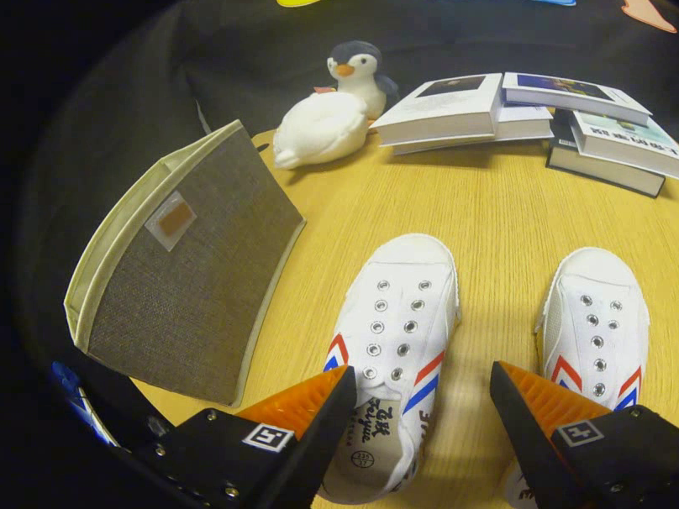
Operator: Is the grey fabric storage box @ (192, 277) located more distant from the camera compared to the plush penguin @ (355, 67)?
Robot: No.
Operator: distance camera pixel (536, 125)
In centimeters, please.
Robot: Around 24.7 centimeters.
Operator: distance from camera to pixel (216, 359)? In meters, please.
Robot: Around 0.233 meters.
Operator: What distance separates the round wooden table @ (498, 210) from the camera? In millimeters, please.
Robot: I'd say 247 millimeters.
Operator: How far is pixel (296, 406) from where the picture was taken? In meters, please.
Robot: 0.105 meters or so.
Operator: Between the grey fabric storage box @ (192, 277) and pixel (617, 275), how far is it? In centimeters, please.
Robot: 33.5 centimeters or so.
